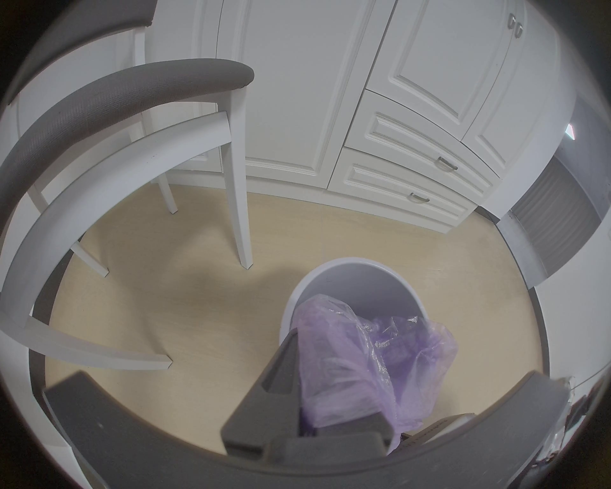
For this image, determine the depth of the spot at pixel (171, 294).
35.4 cm.
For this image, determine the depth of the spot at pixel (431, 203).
62.5 cm.
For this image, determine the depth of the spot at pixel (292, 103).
36.4 cm.
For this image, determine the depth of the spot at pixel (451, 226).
74.5 cm.
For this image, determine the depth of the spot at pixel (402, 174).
53.0 cm.
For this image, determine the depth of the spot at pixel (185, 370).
26.2 cm.
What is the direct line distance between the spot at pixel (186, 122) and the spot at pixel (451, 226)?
114.0 cm.
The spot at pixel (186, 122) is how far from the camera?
11.5 cm.
